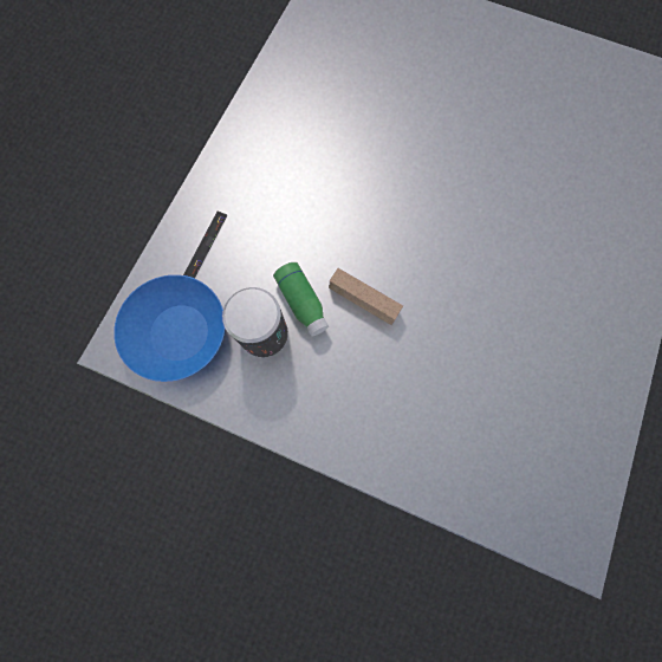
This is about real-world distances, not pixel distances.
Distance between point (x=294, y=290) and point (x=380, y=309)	5.0 in
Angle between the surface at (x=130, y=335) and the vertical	43°
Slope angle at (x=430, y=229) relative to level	0°
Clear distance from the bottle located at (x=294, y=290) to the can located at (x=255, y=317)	0.6 in
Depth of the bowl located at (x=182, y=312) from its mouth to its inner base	1.5 in
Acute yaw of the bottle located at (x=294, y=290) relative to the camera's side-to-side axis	61°
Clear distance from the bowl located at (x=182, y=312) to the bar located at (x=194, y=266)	1.0 in
